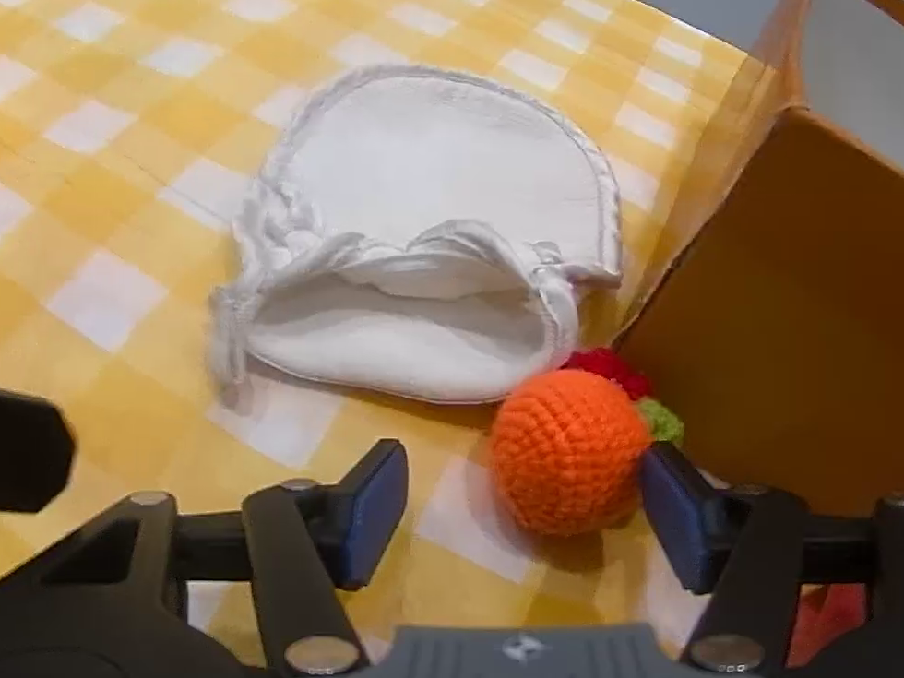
(1) In a NumPy image array indexed as img[row, col] with row 0 at the top, is the row index of the white drawstring pouch larger than that of the orange crocheted ball?
Solution: no
(2) Turning the photo upside down by flipping it top to bottom, on which side would the yellow checked cloth @ (58, 46) appear, left or right?
Solution: left
(3) After a horizontal flip of the picture, which one should I tell a viewer is the leftmost, the orange crocheted ball or the white drawstring pouch?
Solution: the orange crocheted ball
(4) Reading this image like a line of English text, which would you reach first, the white drawstring pouch or the orange crocheted ball?
Solution: the white drawstring pouch
(5) If a lidar swept both from the same distance, which of the white drawstring pouch or the orange crocheted ball would it hit with more beams?
Solution: the white drawstring pouch
(6) When carrying the white drawstring pouch past obstacles, does the arm need less clearance than with the orange crocheted ball?
Solution: no
